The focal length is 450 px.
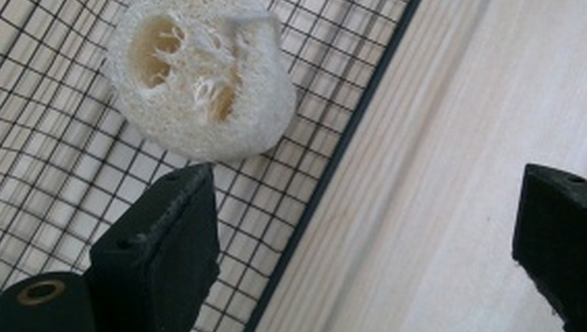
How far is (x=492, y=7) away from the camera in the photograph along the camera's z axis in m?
0.228

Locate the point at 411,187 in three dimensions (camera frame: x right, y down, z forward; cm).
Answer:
(5.9, 1.1, 22.2)

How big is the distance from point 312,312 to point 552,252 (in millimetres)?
152

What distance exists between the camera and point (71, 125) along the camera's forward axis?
0.239 meters

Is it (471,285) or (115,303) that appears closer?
(115,303)

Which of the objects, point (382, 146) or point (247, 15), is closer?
point (247, 15)

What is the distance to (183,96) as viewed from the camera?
0.155m

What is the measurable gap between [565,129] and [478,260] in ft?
0.265

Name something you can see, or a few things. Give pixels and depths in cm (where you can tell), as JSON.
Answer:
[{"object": "basket", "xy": [341, 140]}, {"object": "loofah", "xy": [200, 71], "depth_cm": 15.4}]

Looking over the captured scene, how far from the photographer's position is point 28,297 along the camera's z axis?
0.217 ft

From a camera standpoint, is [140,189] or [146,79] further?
[140,189]

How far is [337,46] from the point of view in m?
0.232

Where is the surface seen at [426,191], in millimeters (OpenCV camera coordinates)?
(67, 13, 221)

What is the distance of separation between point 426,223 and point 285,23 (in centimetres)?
12.5

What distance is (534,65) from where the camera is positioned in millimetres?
224

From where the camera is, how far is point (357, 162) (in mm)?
225

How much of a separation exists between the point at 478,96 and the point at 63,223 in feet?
0.720

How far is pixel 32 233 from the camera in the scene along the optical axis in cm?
23.5
